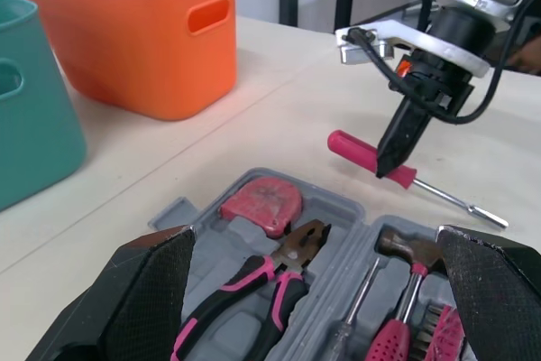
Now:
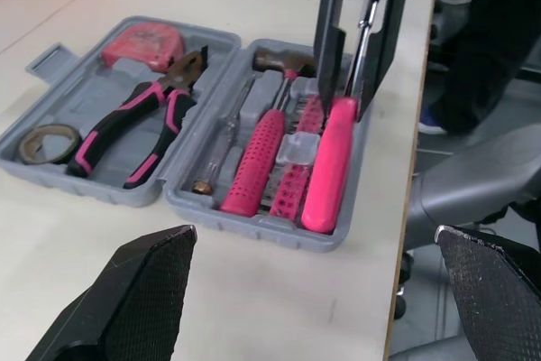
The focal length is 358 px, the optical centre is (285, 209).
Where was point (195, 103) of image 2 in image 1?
[306, 291]
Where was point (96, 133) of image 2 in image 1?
[194, 321]
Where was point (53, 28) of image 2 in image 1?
[183, 165]
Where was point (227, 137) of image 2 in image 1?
[338, 350]
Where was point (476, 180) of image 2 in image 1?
out of view
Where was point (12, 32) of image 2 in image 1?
[147, 166]
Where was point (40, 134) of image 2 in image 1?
hidden
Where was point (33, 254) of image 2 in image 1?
out of view
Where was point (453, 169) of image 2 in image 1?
out of view
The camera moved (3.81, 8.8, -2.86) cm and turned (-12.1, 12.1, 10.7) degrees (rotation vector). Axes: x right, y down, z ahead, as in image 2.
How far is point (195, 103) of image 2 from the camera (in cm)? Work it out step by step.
In image 1: (306, 291)
Lens distortion: small
Without the rotation = (306, 291) rotated by (12.1, -12.1, -10.7) degrees = (238, 216)
Disparity in y = 216 - 103 = 113 px
Pixels from centre = 216 - 209 = 7 px
Depth = (focal length × move down - pixels from centre × move ahead) / disparity = (358 × 8.8 - 7 × (-2.86)) / 113 = (3150.4 - (-20.02)) / 113 = 3170.42 / 113 = 28.1 cm
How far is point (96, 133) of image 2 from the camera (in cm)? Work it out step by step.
In image 1: (194, 321)
Lens distortion: small
Without the rotation = (194, 321) rotated by (12.1, -12.1, -10.7) degrees = (131, 269)
Disparity in y = 269 - 133 = 136 px
Pixels from centre = 269 - 209 = 60 px
Depth = (focal length × move down - pixels from centre × move ahead) / disparity = (358 × 8.8 - 60 × (-2.86)) / 136 = (3150.4 - (-171.6)) / 136 = 3322 / 136 = 24.4 cm
